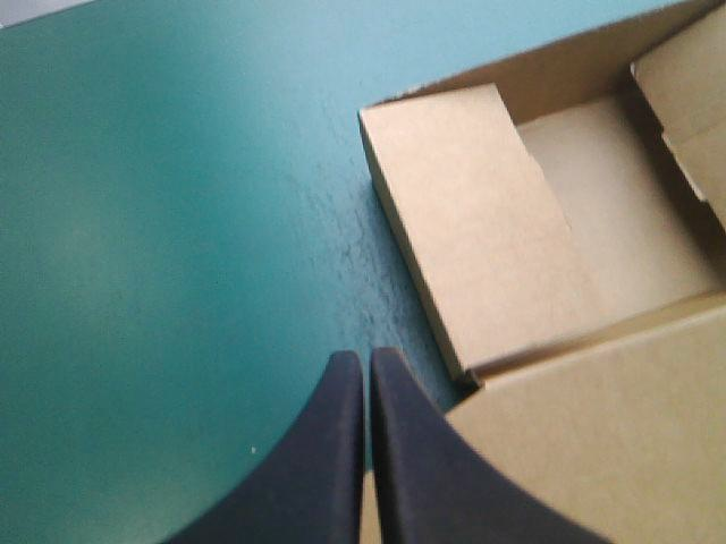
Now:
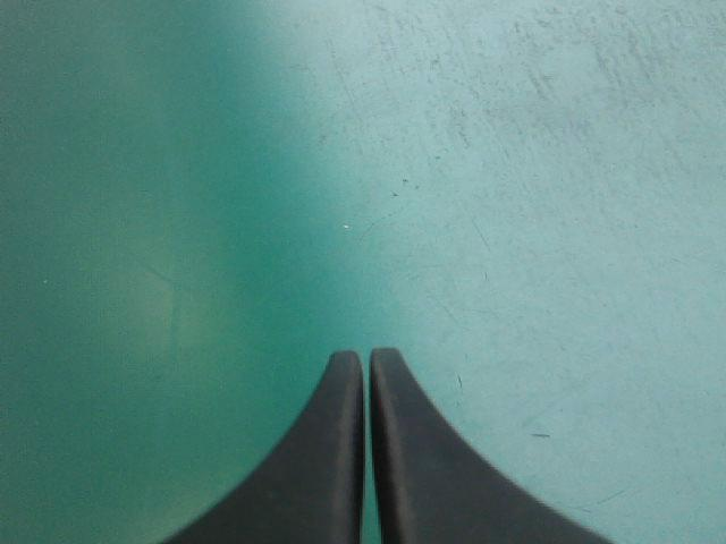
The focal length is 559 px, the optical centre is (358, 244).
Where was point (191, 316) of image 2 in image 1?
out of view
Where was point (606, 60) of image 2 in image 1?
hidden
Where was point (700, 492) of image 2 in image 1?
out of view
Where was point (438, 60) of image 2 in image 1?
[354, 260]
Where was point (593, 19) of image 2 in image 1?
hidden
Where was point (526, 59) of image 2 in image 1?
hidden
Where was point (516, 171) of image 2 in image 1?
hidden
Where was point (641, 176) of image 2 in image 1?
hidden
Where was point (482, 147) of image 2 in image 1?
hidden
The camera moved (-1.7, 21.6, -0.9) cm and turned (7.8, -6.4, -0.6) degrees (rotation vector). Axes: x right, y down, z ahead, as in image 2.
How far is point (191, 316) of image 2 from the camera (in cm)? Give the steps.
In image 1: out of view, so can't triangulate
Depth by eye ≈ 37.5 cm
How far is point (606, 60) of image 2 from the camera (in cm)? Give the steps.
In image 1: hidden, so can't triangulate
Depth by eye ≈ 41.5 cm
